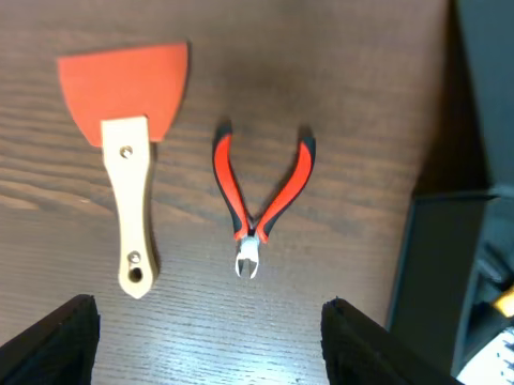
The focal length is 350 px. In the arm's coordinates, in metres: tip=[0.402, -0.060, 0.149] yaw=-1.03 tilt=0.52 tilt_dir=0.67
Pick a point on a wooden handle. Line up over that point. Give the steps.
Wooden handle: pixel (125, 132)
Spot straight below the gripper: (226, 251)
Gap right in the image: about -0.073 m
Gap up in the image: about 0.086 m
Image right, in the arm's axes = (cos(yaw), sin(yaw)) = (cos(-1.03), sin(-1.03)) = (0.515, -0.857)
Image up, in the arm's axes = (-sin(yaw), cos(yaw)) = (0.857, 0.515)
Move = gap right * image right + gap up * image up = -0.073 * (0.515, -0.857) + 0.086 * (0.857, 0.515) = (0.036, 0.107) m
Goal = tip + move = (0.402, -0.060) + (0.036, 0.107) = (0.438, 0.047) m
Length of the move = sqrt(0.036^2 + 0.107^2) = 0.113 m
Already lined up (within 0.02 m)? 0.113 >= 0.02, so no
